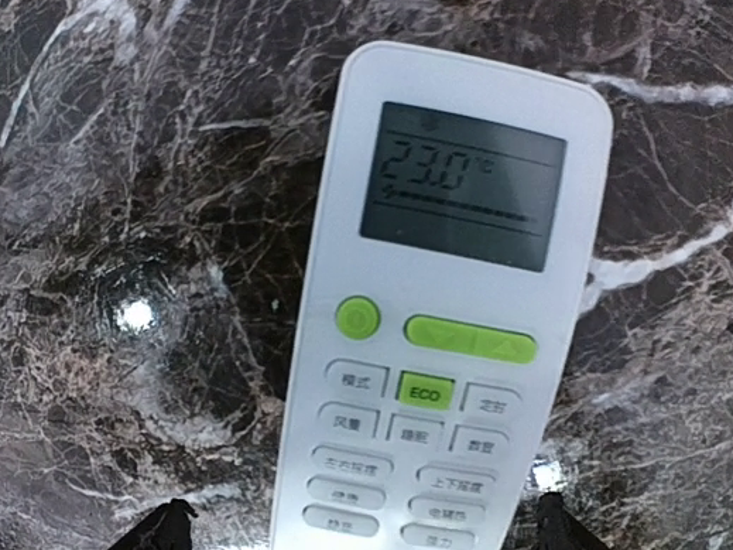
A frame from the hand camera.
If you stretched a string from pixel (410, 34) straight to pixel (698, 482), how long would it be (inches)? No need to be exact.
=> Straight line: 6 in.
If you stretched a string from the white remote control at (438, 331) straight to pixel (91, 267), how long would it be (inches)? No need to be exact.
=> Straight line: 4 in.
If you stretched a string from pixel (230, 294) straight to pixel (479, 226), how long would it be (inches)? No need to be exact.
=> Straight line: 2 in.
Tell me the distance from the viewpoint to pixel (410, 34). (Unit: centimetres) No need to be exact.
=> 10 cm, roughly.
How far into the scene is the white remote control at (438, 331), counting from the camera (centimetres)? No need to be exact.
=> Looks like 9 cm.
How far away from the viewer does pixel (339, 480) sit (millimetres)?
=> About 98 mm.
